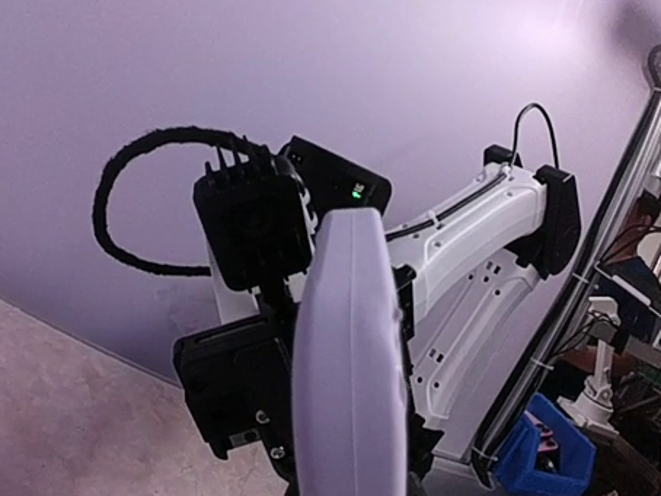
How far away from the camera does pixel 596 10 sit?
2.170 feet

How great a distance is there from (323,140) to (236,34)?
0.604 feet

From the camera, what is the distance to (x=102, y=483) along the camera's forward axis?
40.6 centimetres

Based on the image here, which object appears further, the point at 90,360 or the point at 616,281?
the point at 616,281

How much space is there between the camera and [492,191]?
16.87 inches

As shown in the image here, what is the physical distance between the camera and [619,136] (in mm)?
707

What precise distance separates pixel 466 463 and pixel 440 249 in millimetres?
546

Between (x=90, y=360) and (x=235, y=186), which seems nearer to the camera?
(x=235, y=186)

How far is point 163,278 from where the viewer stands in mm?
687

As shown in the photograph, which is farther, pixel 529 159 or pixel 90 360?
pixel 529 159

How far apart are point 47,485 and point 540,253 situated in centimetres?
51.0

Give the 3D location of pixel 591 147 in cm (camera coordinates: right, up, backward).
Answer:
(39.8, 15.3, -70.6)

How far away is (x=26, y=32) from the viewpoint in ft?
1.949

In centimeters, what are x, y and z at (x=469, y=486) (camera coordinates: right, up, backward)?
(20.9, -36.5, -70.8)

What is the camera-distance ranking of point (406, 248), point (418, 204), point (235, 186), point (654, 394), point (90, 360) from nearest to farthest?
point (235, 186), point (406, 248), point (90, 360), point (418, 204), point (654, 394)

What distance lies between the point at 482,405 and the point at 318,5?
643 millimetres

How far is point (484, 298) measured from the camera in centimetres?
49.8

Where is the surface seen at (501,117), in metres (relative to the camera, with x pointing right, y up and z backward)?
(0.241, 0.185, -0.684)

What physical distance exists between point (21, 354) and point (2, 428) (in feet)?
0.463

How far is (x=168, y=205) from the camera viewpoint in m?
0.661

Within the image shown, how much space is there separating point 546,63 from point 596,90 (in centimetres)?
9.6

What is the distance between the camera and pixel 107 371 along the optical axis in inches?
22.99

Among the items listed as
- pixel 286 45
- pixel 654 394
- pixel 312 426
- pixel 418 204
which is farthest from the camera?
pixel 654 394
